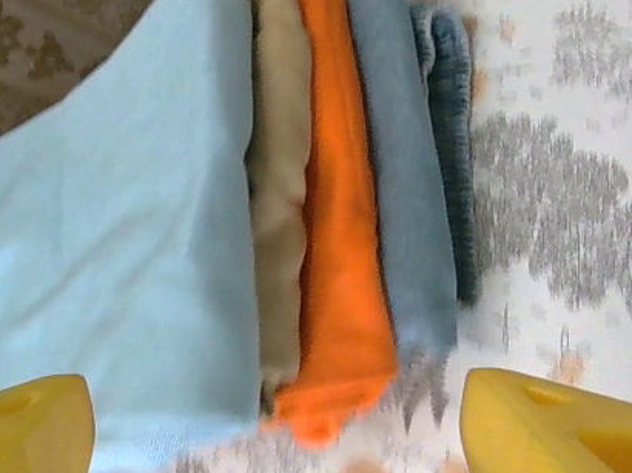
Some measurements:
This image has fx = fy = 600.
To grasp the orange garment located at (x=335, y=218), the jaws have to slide right.
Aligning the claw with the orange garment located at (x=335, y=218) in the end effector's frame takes 1.3 in right and 2.9 in down.
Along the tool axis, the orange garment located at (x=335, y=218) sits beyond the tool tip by 7.5 in.
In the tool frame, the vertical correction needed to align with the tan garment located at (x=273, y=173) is 2.1 in down.
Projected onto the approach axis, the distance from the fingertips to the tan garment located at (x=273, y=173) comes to 7.8 in.
